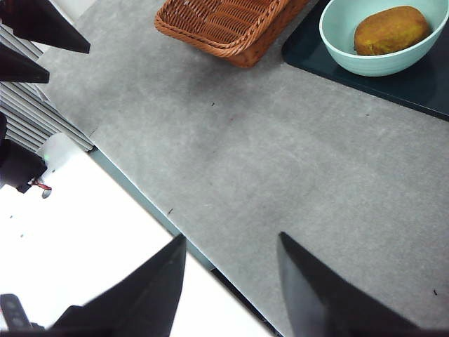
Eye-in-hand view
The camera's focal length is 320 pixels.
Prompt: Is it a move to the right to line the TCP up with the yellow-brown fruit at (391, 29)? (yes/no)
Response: Yes.

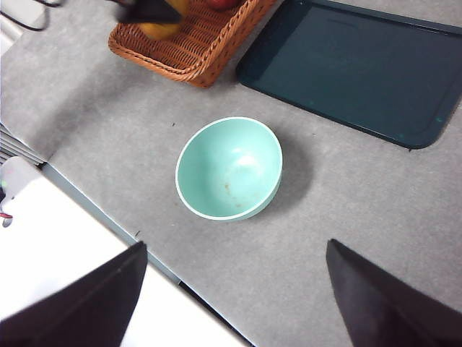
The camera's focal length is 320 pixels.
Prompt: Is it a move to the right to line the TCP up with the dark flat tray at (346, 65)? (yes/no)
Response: Yes.

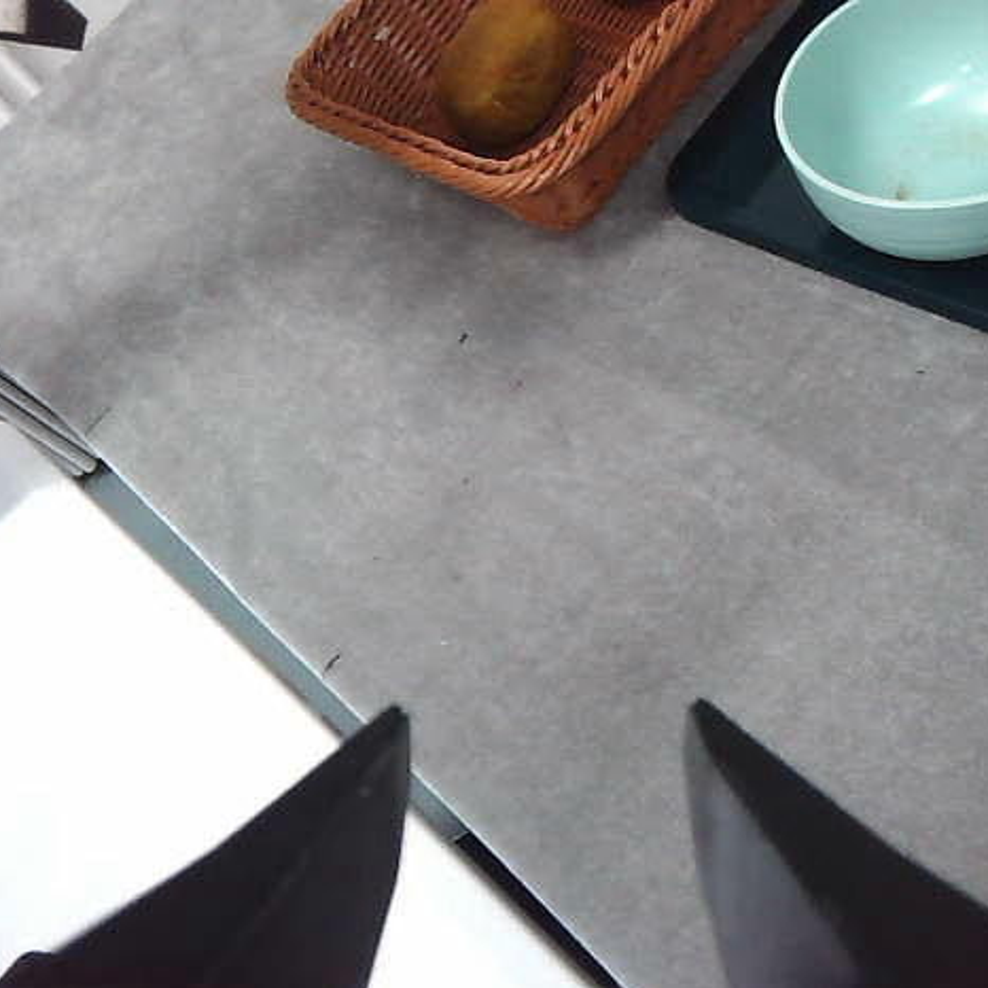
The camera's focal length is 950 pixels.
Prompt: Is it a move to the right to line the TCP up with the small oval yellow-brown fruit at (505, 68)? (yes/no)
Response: No.

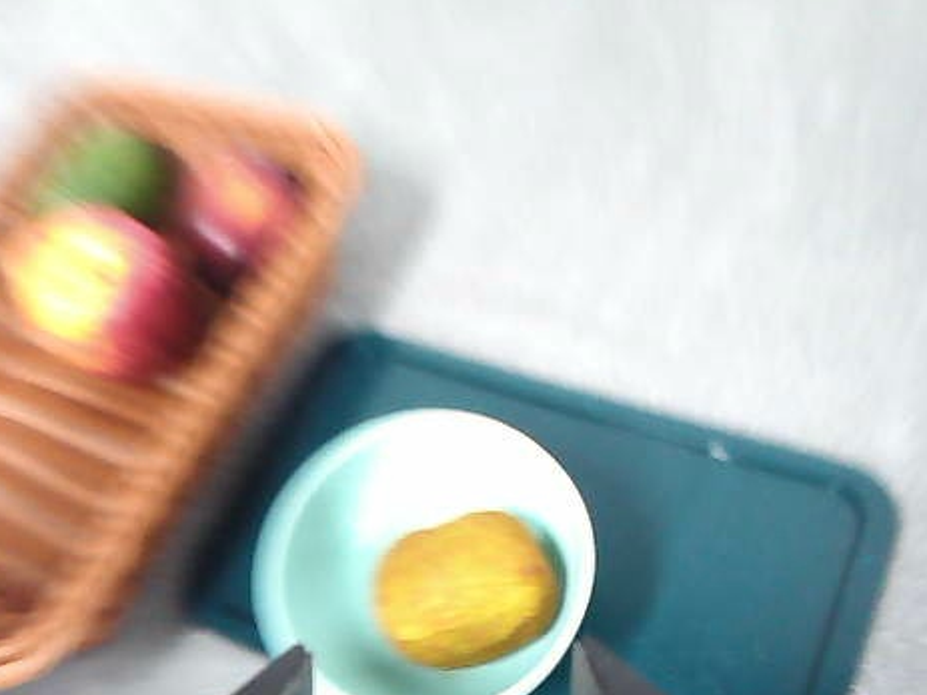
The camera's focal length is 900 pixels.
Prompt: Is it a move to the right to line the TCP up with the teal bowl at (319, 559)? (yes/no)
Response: No.

